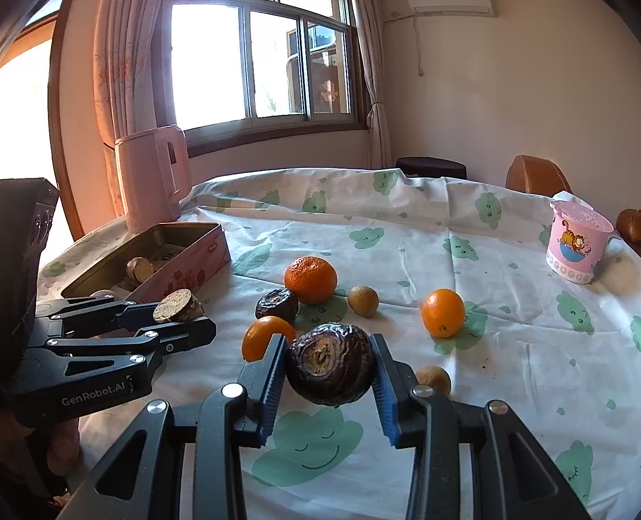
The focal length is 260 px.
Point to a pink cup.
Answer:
(575,246)

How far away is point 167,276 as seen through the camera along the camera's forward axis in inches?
8.83

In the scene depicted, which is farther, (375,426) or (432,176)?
(432,176)

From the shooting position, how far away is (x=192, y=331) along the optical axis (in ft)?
0.463

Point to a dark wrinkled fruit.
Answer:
(330,362)

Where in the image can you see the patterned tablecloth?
(513, 342)

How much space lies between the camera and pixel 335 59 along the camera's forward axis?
180.7 cm

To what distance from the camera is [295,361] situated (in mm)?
103

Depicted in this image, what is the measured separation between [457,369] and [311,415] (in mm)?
105

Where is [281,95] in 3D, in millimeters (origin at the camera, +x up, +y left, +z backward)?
(1163, 278, -1564)

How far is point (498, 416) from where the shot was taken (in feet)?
0.176

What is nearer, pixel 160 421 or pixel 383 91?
pixel 160 421

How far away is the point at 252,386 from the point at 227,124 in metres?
1.562

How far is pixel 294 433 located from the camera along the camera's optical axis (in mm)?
127

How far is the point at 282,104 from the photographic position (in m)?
1.599

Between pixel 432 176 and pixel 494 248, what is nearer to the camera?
pixel 494 248

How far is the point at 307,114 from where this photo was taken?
5.714 feet

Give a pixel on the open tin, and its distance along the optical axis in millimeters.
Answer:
[186, 270], 248 millimeters

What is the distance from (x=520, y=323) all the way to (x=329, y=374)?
196 millimetres

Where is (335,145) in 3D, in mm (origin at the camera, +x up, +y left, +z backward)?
(921, -116, -1949)

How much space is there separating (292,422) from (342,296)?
0.422 feet
